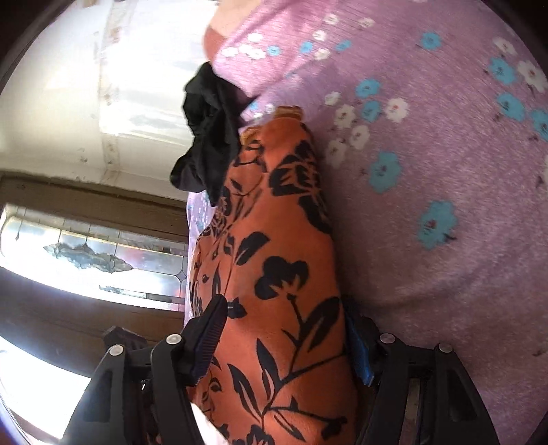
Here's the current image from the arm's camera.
Compute the norm of the vector from point (195,128) to the bedspread at (445,171). In mm, please. No need to be exact. Just the number.
574
Give the depth of the bedspread at (445,171) relative to the camera. In mm, please. No need to be exact. Just the number.
71
Range to point (335,214), in mm? No need to be exact. Just the number.
133
Order point (443,238) and point (272,231) by distance to the camera: which is closest?
point (443,238)
